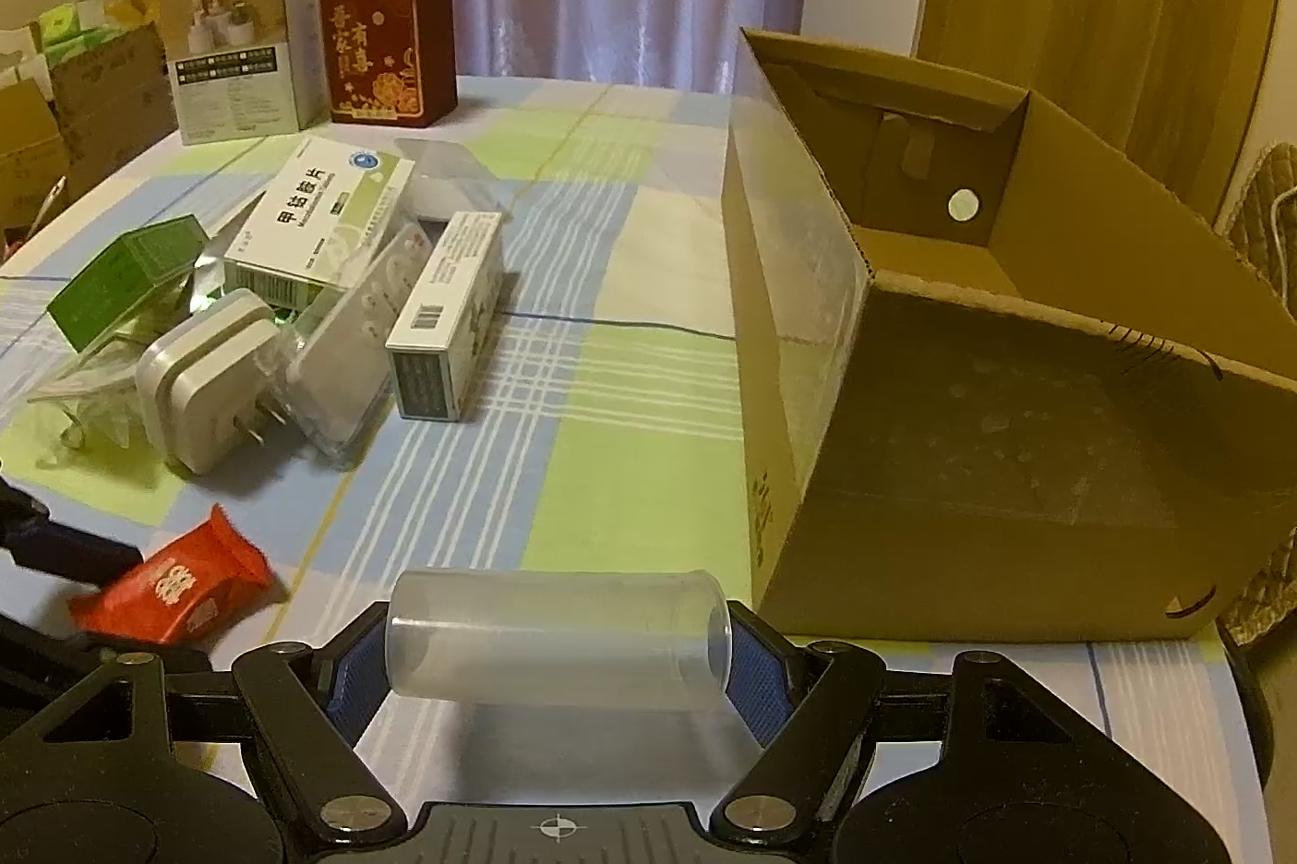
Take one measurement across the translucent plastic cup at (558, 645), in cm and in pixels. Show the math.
Actual size ≈ 2.6 cm
Edge pixels: (558, 706), (559, 574)
Apparent size = sqrt((559 - 558)^2 + (706 - 574)^2) = 132 px
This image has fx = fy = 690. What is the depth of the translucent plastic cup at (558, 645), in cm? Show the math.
Distance from the camera = focal length * actual size / apparent size = 690 * 2.6 / 132 = 13.6 cm
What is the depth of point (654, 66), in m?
1.380
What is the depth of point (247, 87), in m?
0.532
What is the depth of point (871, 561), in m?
0.184
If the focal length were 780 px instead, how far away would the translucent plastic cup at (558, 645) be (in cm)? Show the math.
Distance from the camera = focal length * actual size / apparent size = 780 * 2.6 / 132 = 15.4 cm
